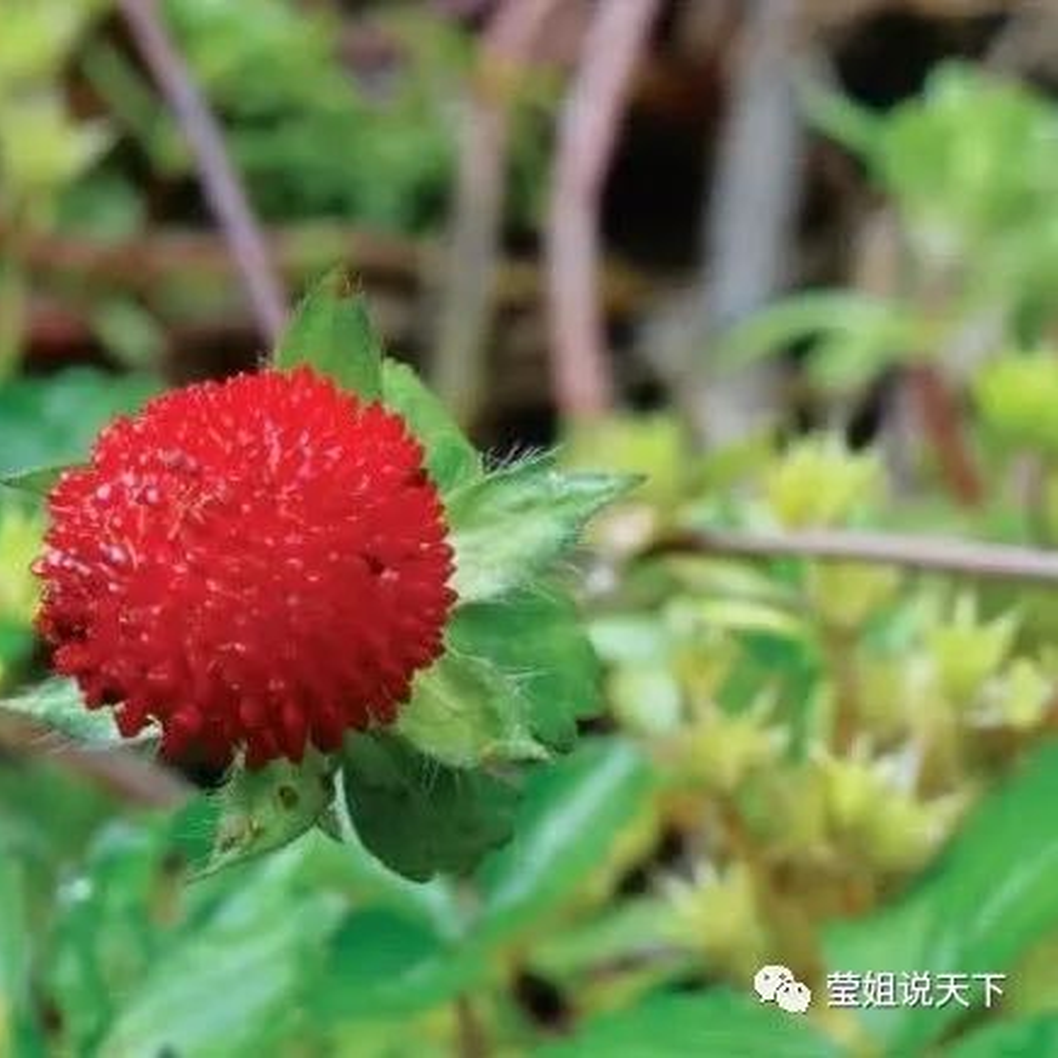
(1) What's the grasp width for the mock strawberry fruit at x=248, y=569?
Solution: 1 centimetre
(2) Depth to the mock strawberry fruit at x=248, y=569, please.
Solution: 11 centimetres
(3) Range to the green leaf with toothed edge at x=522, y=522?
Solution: 11 centimetres
